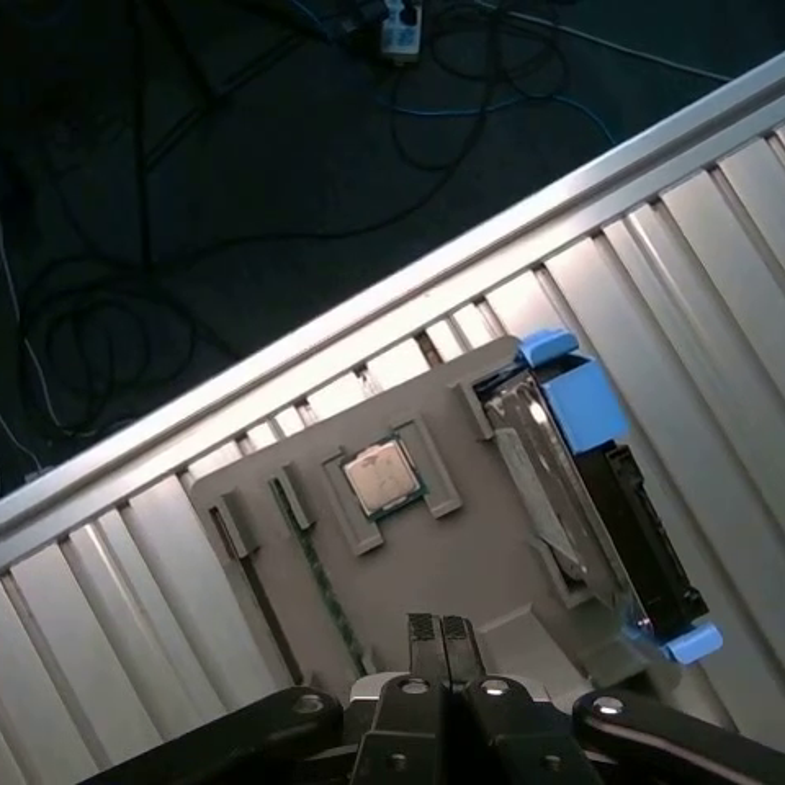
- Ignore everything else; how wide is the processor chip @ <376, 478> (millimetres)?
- 33 millimetres.
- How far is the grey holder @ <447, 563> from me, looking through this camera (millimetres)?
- 359 millimetres.
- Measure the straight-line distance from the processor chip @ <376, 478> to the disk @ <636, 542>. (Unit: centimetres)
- 16.4 centimetres.
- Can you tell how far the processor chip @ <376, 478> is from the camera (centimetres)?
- 35.1 centimetres.
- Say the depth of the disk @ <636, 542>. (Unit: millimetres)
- 214 millimetres.
